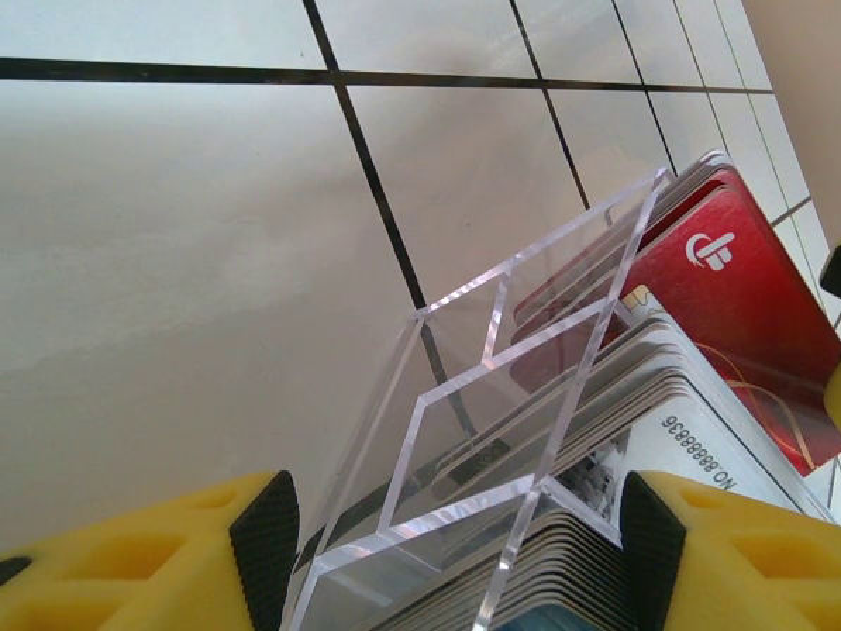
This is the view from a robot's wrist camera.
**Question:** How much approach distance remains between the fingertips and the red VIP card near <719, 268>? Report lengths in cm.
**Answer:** 3 centimeters more.

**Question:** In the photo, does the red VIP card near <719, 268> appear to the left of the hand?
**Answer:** no

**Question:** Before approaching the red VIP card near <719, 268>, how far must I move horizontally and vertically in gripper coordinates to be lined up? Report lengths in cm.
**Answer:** Move 5 centimeters to the right and 3 centimeters up.

